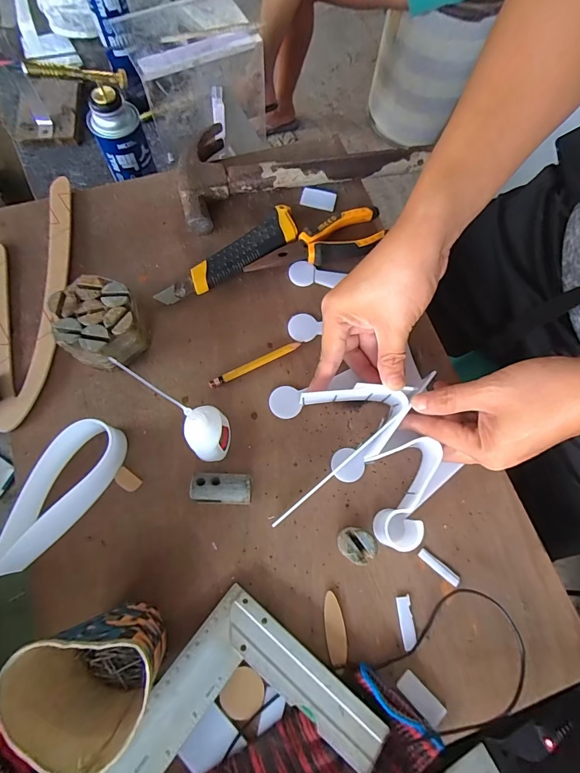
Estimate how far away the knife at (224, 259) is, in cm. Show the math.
Edges: (163, 304), (291, 210)
Physical size across the line of sight ~ 16.7 cm
Apparent size = sqrt((291 - 163)**2 + (304 - 210)**2) = 159 px
Focal length ~ 380 px
Distance = focal length * physical size / apparent size = 380 * 16.7 / 159 = 39.9 cm
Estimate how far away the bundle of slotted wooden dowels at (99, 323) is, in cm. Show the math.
Edges: (74, 280), (112, 370)
Physical size across the line of sight ~ 9.0 cm
Apparent size = sqrt((112 - 74)**2 + (370 - 280)**2) = 98 px
Distance = focal length * physical size / apparent size = 380 * 9.0 / 98 = 34.9 cm
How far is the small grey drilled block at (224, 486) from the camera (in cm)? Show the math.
Edges: (189, 487), (251, 490)
Physical size across the line of sight ~ 5.3 cm
Apparent size = sqrt((251 - 189)**2 + (490 - 487)**2) = 62 px
Distance = focal length * physical size / apparent size = 380 * 5.3 / 62 = 32.5 cm
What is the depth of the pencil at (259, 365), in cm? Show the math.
Edges: (209, 385), (301, 343)
Physical size across the line of sight ~ 9.9 cm
Apparent size = sqrt((301 - 209)**2 + (385 - 343)**2) = 101 px
Distance = focal length * physical size / apparent size = 380 * 9.9 / 101 = 37.2 cm
